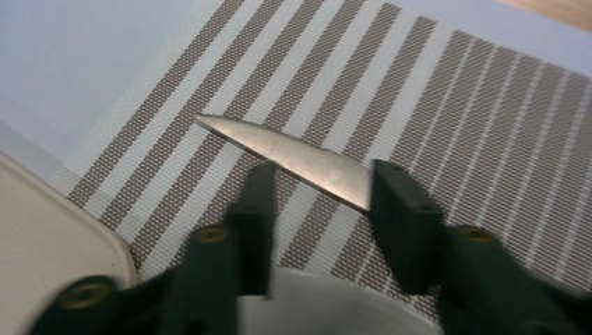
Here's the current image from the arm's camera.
[request] For this image, determine the depth of the striped placemat at (453, 105).
[A] 3.3 inches [B] 6.5 inches
[reply] [B] 6.5 inches
[request] i need the depth for the metal knife at (292, 157)
[A] 11.2 inches [B] 6.2 inches
[reply] [B] 6.2 inches
[request] What's the camera's distance to the surface at (433, 21)?
[A] 13.4 inches [B] 7.2 inches [C] 47.4 inches [D] 25.2 inches
[reply] [B] 7.2 inches
